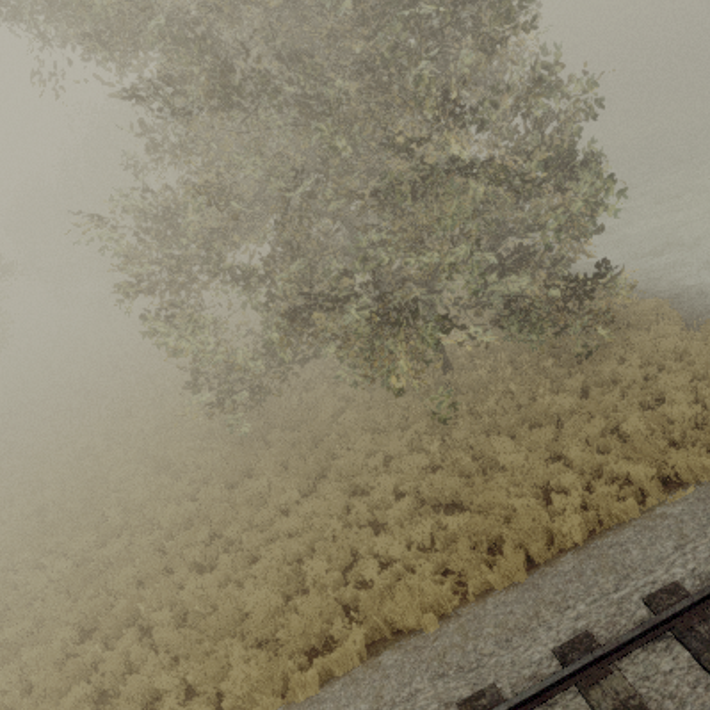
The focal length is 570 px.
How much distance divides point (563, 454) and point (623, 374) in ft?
8.58

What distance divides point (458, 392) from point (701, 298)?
760cm

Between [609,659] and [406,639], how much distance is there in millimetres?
3250

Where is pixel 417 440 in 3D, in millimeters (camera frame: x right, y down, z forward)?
(1597, 2136, 13943)

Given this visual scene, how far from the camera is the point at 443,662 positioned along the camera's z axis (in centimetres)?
783

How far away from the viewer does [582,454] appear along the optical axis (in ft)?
35.1

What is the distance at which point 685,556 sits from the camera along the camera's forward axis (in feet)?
24.8

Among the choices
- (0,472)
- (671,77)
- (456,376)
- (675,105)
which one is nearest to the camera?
(456,376)

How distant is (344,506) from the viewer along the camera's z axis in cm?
1262

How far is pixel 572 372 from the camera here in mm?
13960

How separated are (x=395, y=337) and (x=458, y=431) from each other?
138 inches

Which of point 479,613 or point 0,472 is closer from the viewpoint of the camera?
point 479,613

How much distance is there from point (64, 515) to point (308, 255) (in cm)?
1051

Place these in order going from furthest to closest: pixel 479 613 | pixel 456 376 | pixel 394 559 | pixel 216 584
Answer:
pixel 456 376
pixel 216 584
pixel 394 559
pixel 479 613

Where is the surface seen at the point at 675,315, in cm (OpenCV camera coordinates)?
(850, -102, 1421)

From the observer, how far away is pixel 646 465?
981cm

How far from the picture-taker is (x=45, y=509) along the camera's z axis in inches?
761

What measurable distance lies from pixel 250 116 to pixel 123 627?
33.9 feet

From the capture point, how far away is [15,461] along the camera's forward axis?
23878 mm

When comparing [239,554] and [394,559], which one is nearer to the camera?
[394,559]

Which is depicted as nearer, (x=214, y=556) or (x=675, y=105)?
(x=214, y=556)

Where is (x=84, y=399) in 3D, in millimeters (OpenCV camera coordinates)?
(-13126, 2265, 29776)
